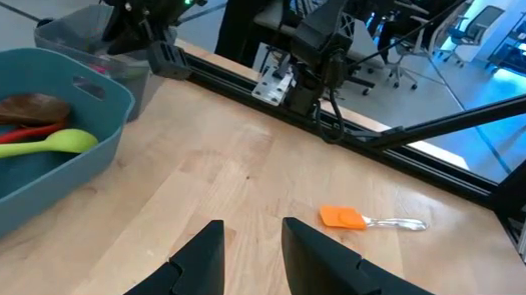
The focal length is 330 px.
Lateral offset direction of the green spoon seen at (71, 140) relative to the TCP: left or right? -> left
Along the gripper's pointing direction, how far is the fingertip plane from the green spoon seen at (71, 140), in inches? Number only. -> 8.6
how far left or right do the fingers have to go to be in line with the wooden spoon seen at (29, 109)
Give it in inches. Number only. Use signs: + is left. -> 8.1
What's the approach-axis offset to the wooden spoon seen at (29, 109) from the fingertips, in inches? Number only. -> 9.3
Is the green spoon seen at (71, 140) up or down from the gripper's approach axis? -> down
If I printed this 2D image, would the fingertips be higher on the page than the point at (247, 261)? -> yes
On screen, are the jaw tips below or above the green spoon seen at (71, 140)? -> below
